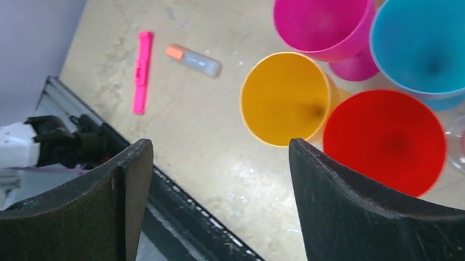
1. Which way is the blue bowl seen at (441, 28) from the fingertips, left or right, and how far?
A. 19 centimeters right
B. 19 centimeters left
A
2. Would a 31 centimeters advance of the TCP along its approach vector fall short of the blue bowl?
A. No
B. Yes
A
